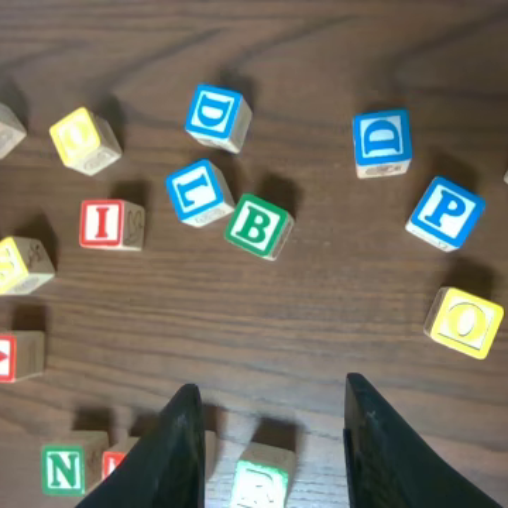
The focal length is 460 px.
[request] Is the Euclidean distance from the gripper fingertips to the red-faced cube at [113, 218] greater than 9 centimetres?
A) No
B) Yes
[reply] B
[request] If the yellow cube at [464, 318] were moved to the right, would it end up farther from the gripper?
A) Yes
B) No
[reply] A
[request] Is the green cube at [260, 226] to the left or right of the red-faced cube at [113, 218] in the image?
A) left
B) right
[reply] B
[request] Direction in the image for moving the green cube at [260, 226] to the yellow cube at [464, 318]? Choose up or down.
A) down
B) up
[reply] A
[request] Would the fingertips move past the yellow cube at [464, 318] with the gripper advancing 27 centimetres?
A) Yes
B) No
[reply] A
